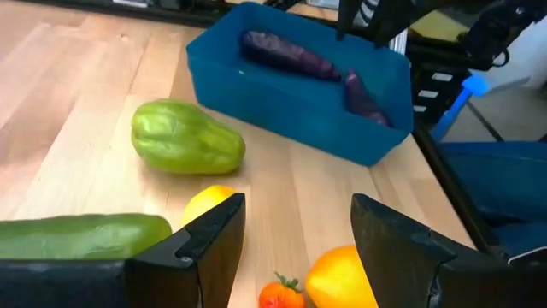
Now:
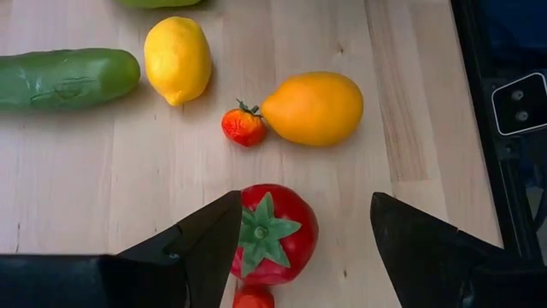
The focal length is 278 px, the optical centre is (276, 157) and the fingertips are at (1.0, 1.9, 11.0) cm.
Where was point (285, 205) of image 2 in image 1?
out of view
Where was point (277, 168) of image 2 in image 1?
out of view
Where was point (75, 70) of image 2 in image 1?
[105, 238]
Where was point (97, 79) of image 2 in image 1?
[127, 247]
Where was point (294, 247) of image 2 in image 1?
out of view
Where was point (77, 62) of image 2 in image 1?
[109, 229]
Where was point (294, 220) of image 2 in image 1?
out of view
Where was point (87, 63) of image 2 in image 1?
[120, 230]
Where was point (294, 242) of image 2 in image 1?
out of view
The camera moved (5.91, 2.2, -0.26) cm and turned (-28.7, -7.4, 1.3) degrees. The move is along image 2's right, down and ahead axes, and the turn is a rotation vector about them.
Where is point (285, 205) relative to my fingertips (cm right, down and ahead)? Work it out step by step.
In image 1: out of view, so can't triangulate
Depth by eye ≈ 16.7 cm
Right of the camera = (x - centre x) * depth / focal length = (285 - 276) * 16.7 / 278 = 0.5 cm
Down from the camera = (y - centre y) * depth / focal length = (205 - 157) * 16.7 / 278 = 2.9 cm
Offset = (right, down, depth) - fingertips = (0.5, 2.9, 16.7) - (1.0, 1.9, 11.0) = (-0.5, 1.0, 5.7) cm
If I closed now, would that point be between the fingertips? no
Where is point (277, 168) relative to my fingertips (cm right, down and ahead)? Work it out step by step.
In image 1: out of view, so can't triangulate
Depth by eye ≈ 23.4 cm
Right of the camera = (x - centre x) * depth / focal length = (277 - 276) * 23.4 / 278 = 0.1 cm
Down from the camera = (y - centre y) * depth / focal length = (168 - 157) * 23.4 / 278 = 0.9 cm
Offset = (right, down, depth) - fingertips = (0.1, 0.9, 23.4) - (1.0, 1.9, 11.0) = (-0.9, -1.0, 12.4) cm
If I closed now, would that point be between the fingertips? no
